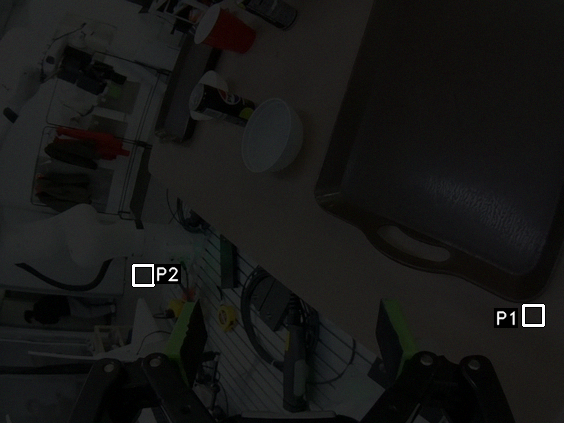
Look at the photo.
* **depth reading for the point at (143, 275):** 3496 mm
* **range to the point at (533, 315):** 212 mm
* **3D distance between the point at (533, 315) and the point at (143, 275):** 3824 mm
